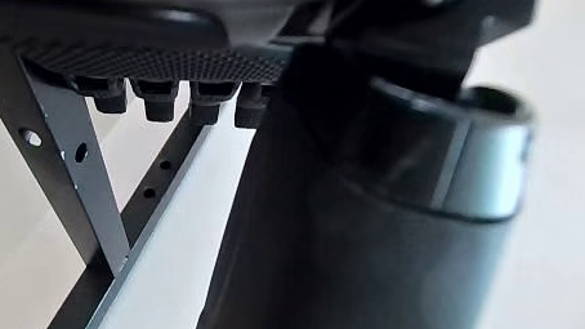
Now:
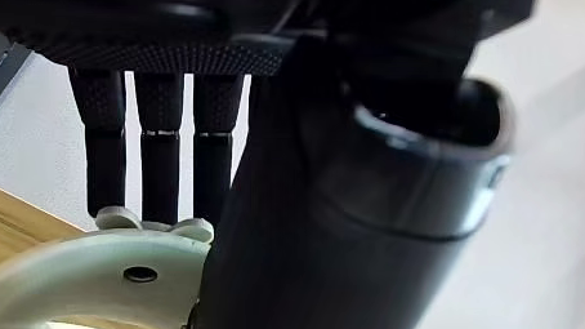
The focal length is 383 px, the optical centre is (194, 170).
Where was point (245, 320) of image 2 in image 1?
on the gripper
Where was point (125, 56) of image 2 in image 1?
on the gripper
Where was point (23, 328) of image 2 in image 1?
out of view
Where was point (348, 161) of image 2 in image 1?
on the gripper
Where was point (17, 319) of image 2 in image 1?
out of view
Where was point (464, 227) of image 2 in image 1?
on the gripper
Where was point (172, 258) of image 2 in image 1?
out of view
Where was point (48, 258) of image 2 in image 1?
out of view
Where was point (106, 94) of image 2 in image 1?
on the gripper
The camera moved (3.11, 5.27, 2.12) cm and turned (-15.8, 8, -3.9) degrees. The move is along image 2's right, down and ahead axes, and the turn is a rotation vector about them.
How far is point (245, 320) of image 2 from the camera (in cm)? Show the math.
Match in image 1: it moves with the camera, so can't triangulate
Estimated depth: about 6.0 cm
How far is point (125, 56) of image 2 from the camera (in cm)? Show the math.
Match in image 1: it moves with the camera, so can't triangulate
Estimated depth: about 7.5 cm
